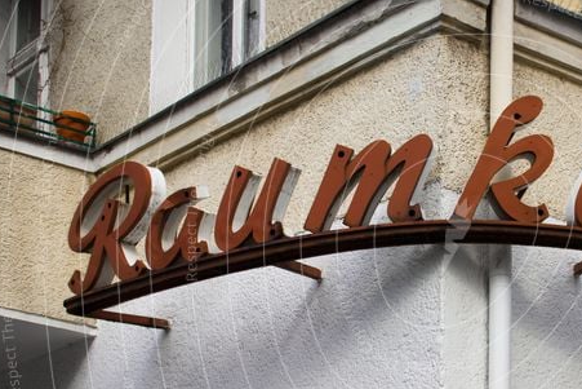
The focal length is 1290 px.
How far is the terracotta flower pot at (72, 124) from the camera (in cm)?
828.1
